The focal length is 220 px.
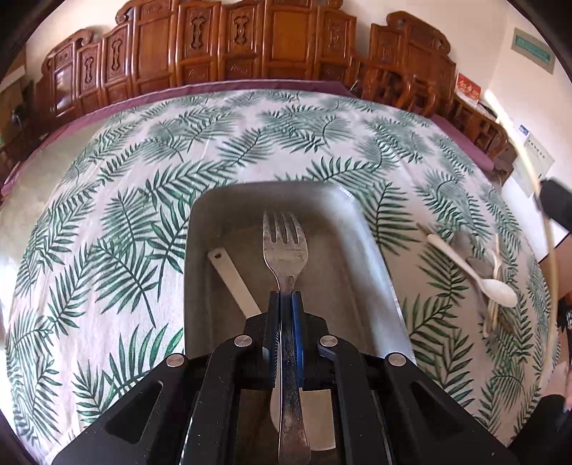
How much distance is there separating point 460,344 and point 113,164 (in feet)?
1.674

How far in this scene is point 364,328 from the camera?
154 mm

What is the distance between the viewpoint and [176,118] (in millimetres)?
337

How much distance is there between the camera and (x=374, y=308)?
0.459 feet

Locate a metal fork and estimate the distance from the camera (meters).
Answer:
[285, 247], 0.136 meters

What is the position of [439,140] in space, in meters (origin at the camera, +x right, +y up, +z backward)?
(0.409, 0.275, -0.433)

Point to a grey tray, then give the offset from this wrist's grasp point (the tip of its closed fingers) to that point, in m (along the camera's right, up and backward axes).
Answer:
(372, 250), offset (0.059, 0.030, -0.011)

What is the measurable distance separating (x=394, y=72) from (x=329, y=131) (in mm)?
585

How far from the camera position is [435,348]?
0.493ft

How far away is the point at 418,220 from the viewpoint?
0.238 m

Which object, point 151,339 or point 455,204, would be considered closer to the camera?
point 151,339

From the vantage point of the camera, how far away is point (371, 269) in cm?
14.4

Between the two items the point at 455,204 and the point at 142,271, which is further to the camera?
the point at 455,204

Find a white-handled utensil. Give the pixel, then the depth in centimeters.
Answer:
(232, 279), 16.5 centimeters

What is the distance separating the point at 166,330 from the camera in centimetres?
14.2

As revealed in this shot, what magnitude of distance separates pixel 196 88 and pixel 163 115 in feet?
2.047

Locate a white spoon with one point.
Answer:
(499,293)

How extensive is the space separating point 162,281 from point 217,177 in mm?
136

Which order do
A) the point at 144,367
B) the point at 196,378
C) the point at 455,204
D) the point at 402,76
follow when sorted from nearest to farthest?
1. the point at 196,378
2. the point at 144,367
3. the point at 455,204
4. the point at 402,76

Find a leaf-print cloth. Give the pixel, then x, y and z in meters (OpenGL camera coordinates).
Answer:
(125, 233), at (-0.168, 0.011, -0.186)

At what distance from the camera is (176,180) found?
0.234 metres

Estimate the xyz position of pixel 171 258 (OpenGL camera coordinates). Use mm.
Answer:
(-102, -13, -178)
